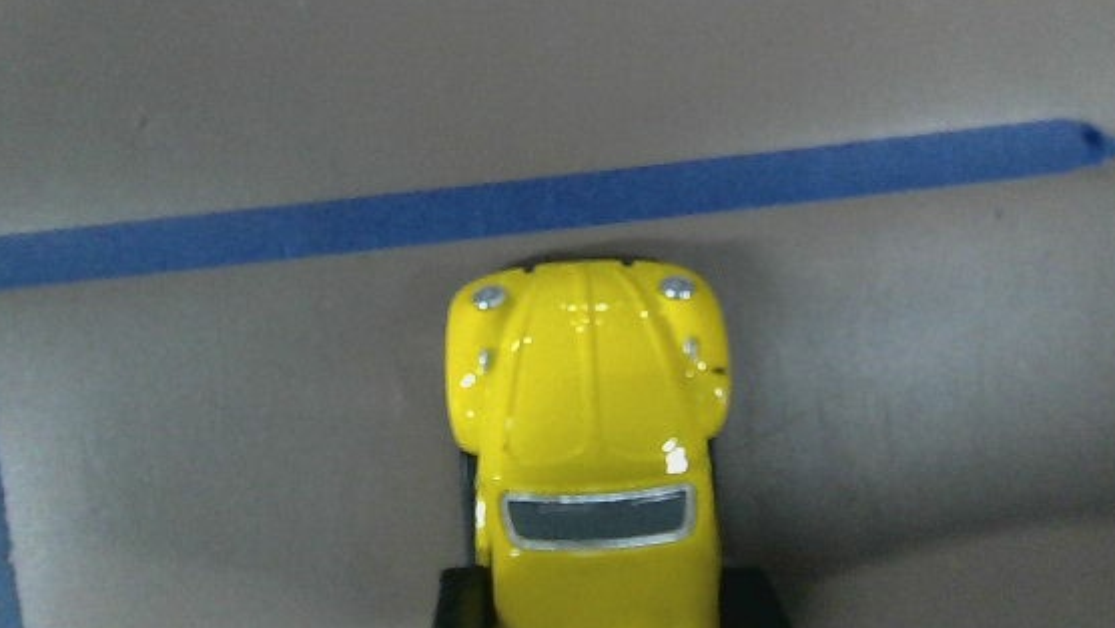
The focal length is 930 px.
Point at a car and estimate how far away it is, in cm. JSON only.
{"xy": [592, 460], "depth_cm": 14.2}
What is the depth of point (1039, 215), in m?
0.176
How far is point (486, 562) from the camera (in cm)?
14.9
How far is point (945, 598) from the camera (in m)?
0.181
